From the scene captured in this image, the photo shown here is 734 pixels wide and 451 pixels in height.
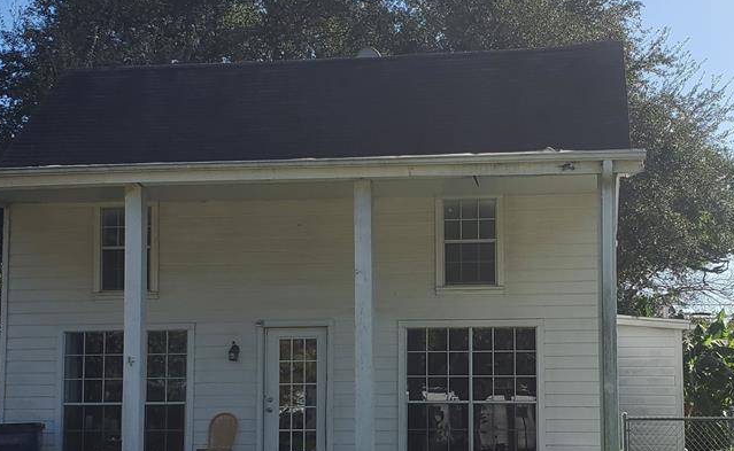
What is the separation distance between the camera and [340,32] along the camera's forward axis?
90.0 ft

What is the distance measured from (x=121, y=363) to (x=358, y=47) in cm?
1480

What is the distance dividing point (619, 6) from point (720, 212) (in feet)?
20.0

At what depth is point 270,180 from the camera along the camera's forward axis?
11865mm

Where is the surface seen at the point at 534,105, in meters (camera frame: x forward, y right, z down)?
(14.28, 2.24, -1.61)

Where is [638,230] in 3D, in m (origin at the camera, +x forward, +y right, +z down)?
(26.15, 6.67, 0.12)

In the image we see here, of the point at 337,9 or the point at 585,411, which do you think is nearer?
the point at 585,411

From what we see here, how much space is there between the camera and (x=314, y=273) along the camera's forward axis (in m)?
14.0

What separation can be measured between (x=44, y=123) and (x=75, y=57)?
10.2 m

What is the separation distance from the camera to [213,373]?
13.9 metres

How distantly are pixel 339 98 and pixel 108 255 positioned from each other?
12.9 ft

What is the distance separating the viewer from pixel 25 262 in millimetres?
14383

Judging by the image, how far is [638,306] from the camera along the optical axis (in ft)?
81.4

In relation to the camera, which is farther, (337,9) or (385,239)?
(337,9)

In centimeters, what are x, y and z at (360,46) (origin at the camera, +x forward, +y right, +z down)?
(2728, -18, -458)

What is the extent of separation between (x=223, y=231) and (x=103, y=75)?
3.82m

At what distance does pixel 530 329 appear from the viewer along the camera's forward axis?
13.6 m

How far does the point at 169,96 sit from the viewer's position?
15.6 meters

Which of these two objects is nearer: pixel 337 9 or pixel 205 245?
pixel 205 245

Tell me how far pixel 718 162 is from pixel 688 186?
5.05 feet

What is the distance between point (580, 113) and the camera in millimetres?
13861
